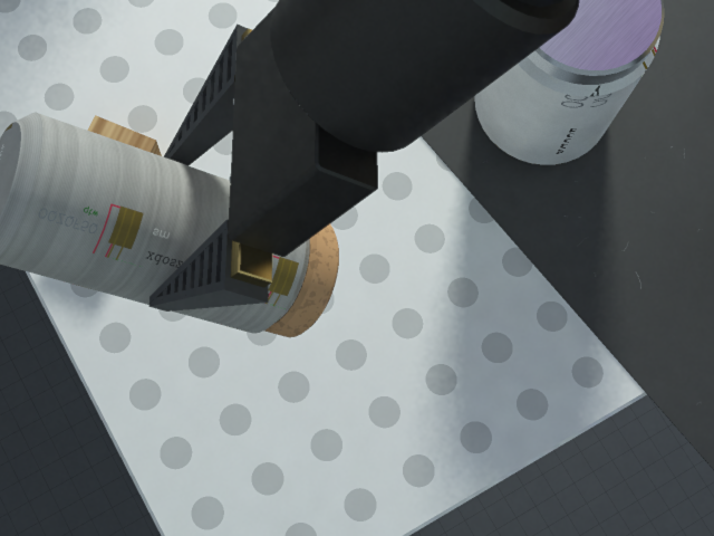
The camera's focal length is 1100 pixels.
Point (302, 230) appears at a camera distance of 371mm.
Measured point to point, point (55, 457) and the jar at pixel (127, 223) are 1117mm apart.
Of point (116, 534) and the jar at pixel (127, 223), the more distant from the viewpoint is point (116, 534).
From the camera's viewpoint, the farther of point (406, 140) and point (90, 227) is point (90, 227).
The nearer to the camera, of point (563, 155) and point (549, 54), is point (549, 54).
